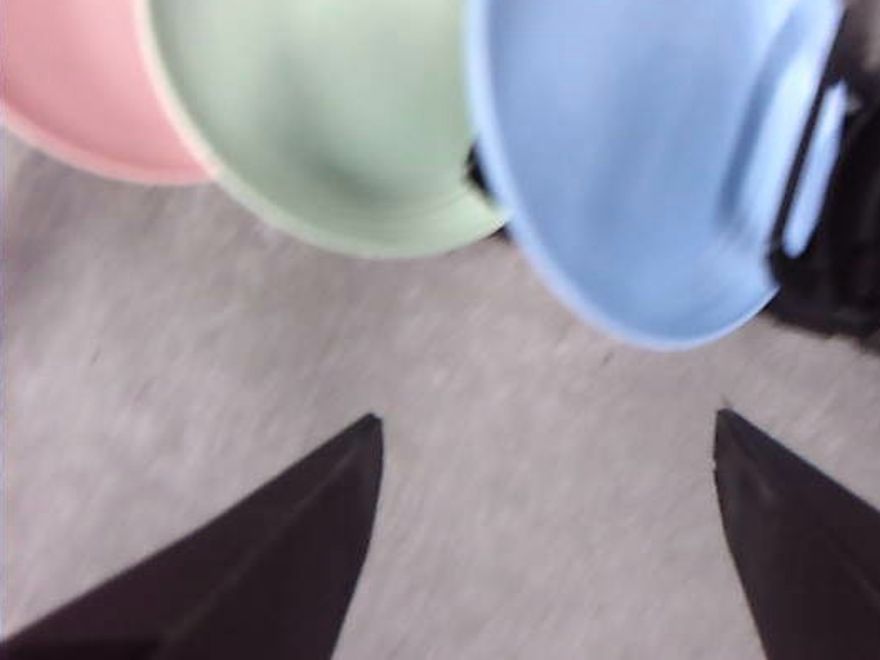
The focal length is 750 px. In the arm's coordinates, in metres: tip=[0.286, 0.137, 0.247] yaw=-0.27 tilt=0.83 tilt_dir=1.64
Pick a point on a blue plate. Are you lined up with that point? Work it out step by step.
Blue plate: pixel (648, 92)
Where the gripper would land if lowered vertically: (722, 522)
Offset right in the picture: about -0.005 m
Offset up in the picture: about 0.153 m
Picture right, in the arm's axes = (cos(yaw), sin(yaw)) = (cos(-0.27), sin(-0.27)) = (0.964, -0.267)
Picture up, in the arm's axes = (-sin(yaw), cos(yaw)) = (0.267, 0.964)
Move = offset right * picture right + offset up * picture up = -0.005 * (0.964, -0.267) + 0.153 * (0.267, 0.964) = (0.036, 0.149) m
New position = tip + move = (0.286, 0.137) + (0.036, 0.149) = (0.322, 0.286) m
Length of the move = sqrt(0.036^2 + 0.149^2) = 0.153 m
Lined up (within 0.02 m)? 0.153 >= 0.02, so no
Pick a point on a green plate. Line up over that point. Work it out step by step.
Green plate: pixel (316, 44)
Where the gripper would land if lowered vertically: (722, 522)
Offset right in the picture: about -0.146 m
Offset up in the picture: about 0.193 m
Picture right, in the arm's axes = (cos(yaw), sin(yaw)) = (cos(-0.27), sin(-0.27)) = (0.964, -0.267)
Picture up, in the arm's axes = (-sin(yaw), cos(yaw)) = (0.267, 0.964)
Move = offset right * picture right + offset up * picture up = -0.146 * (0.964, -0.267) + 0.193 * (0.267, 0.964) = (-0.089, 0.225) m
New position = tip + move = (0.286, 0.137) + (-0.089, 0.225) = (0.197, 0.362) m
Length of the move = sqrt((-0.089)^2 + 0.225^2) = 0.242 m
Lined up before the move (within 0.02 m)? 0.242 >= 0.02, so no
